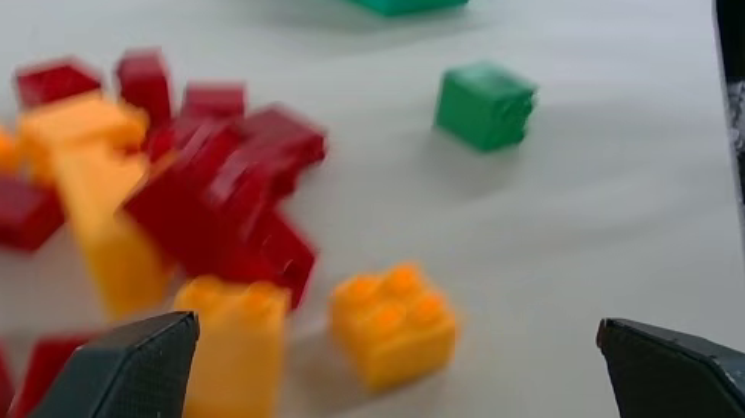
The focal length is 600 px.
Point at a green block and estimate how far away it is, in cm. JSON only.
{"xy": [484, 106], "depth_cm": 29.6}
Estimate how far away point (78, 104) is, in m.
0.244
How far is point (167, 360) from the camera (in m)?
0.087
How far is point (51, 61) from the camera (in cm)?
34.0
